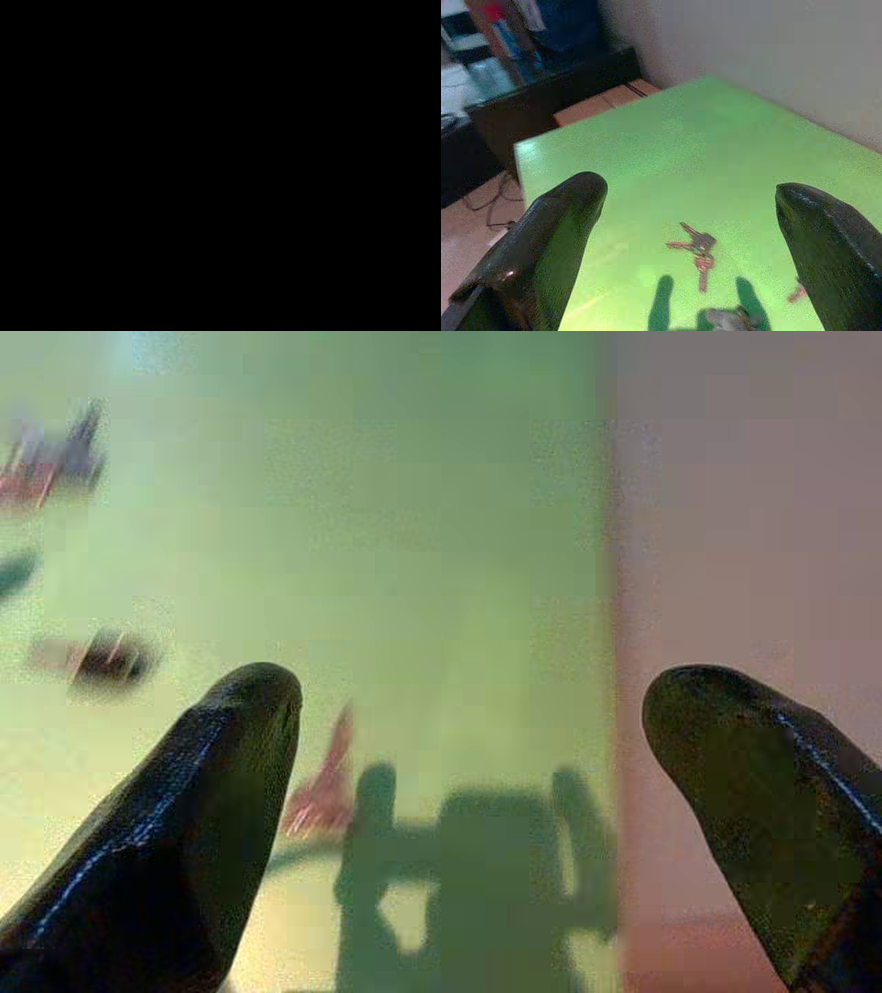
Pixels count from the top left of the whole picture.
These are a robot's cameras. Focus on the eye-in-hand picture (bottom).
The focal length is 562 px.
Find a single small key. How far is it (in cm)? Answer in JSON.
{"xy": [324, 793], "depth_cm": 22.0}
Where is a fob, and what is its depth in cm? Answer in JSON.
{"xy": [104, 658], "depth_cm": 22.3}
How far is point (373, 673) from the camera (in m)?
0.25
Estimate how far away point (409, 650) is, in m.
0.26
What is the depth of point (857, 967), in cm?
6.2
